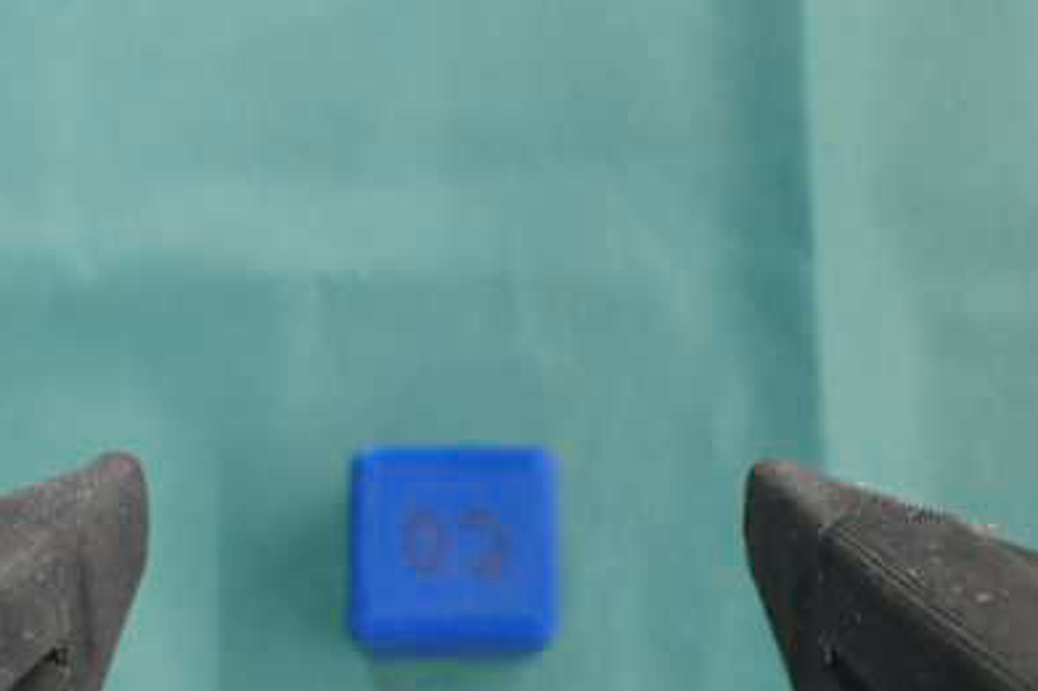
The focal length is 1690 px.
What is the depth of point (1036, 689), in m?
0.10
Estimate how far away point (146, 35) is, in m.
0.38
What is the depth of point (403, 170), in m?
0.38
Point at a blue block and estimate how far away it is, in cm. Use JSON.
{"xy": [454, 546], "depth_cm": 32.1}
